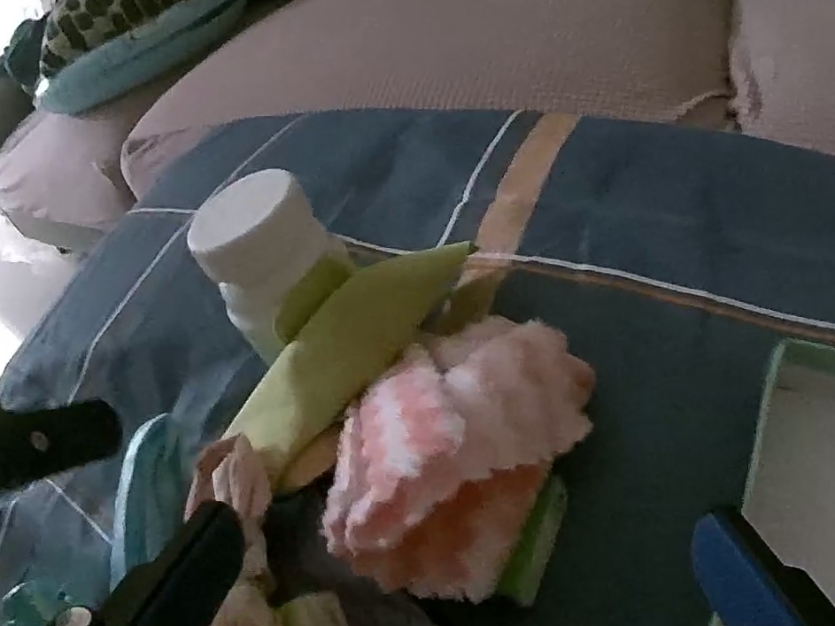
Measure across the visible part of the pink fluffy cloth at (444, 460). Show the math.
Physical span ≈ 9.9 cm
Edges: (373, 578), (527, 323)
Span in pixels = √((527 - 373)² + (578 - 323)²) = 298 px
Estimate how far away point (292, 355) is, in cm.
19.8
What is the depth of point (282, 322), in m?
0.204
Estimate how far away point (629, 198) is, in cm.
27.4
